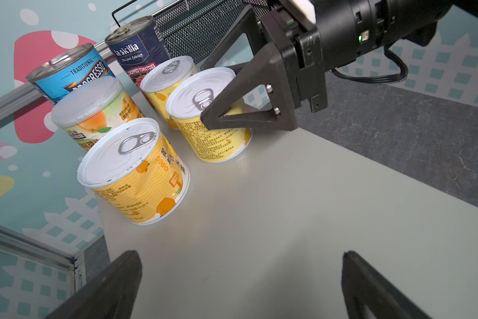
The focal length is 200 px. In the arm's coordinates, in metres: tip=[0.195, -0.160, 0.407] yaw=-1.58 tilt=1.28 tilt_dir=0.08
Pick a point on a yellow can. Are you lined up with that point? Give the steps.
Yellow can: pixel (131, 168)
Spot straight below the gripper: (262, 294)
Gap right in the image ≈ -0.081 m
Gap up in the image ≈ 0.068 m
Image right, in the arm's axes = (cos(yaw), sin(yaw)) = (cos(-1.58), sin(-1.58)) = (-0.009, -1.000)
Image up, in the arm's axes = (-sin(yaw), cos(yaw)) = (1.000, -0.009)
Move = gap right * image right + gap up * image up = -0.081 * (-0.009, -1.000) + 0.068 * (1.000, -0.009) = (0.069, 0.080) m
Goal = tip + move = (0.195, -0.160) + (0.069, 0.080) = (0.264, -0.080) m
Distance to move = sqrt(0.069^2 + 0.080^2) = 0.106 m
Lined up (within 0.02 m)? 0.106 >= 0.02, so no
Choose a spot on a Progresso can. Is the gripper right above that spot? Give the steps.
Progresso can: pixel (78, 66)
Spot straight below the gripper: (262, 294)
Gap right in the image ≈ -0.180 m
Gap up in the image ≈ 0.206 m
Image right, in the arm's axes = (cos(yaw), sin(yaw)) = (cos(-1.58), sin(-1.58)) = (-0.009, -1.000)
Image up, in the arm's axes = (-sin(yaw), cos(yaw)) = (1.000, -0.009)
Move = gap right * image right + gap up * image up = -0.180 * (-0.009, -1.000) + 0.206 * (1.000, -0.009) = (0.208, 0.178) m
Goal = tip + move = (0.195, -0.160) + (0.208, 0.178) = (0.403, 0.018) m
Distance to move = sqrt(0.208^2 + 0.178^2) = 0.274 m
Lined up (within 0.02 m)? 0.274 >= 0.02, so no
